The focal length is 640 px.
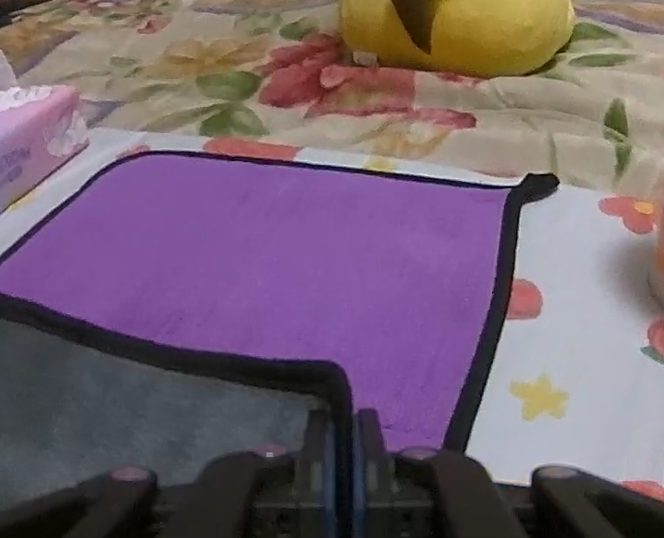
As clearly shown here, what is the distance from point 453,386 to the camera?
25.8cm

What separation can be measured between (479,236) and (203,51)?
0.52 metres

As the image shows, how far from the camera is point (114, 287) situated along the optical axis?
327mm

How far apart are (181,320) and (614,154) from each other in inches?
13.05

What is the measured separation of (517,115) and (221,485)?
19.19 inches

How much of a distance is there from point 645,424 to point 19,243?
1.187ft

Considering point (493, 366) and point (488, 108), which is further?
point (488, 108)

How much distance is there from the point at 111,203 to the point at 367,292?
19.1cm

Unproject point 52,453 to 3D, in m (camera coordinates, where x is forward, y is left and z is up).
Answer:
(0.178, 0.086, -0.057)

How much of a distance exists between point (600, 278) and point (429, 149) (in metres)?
0.20

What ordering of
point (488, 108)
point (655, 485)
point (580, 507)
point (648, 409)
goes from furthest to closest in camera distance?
point (488, 108)
point (648, 409)
point (655, 485)
point (580, 507)

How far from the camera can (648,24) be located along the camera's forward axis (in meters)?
0.68

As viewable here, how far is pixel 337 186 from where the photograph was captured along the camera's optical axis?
39.2cm

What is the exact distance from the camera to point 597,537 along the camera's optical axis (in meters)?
0.07

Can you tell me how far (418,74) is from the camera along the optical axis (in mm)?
564

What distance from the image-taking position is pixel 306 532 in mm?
89

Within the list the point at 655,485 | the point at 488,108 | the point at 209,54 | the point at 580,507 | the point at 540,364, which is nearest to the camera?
the point at 580,507

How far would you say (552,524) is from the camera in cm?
7.7

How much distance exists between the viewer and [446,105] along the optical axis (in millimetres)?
540

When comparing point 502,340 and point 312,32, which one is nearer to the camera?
point 502,340

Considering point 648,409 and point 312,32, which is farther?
point 312,32

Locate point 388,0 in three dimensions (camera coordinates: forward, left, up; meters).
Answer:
(0.549, -0.051, 0.247)

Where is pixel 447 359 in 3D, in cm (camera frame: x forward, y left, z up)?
(27.0, -5.0, -3.9)
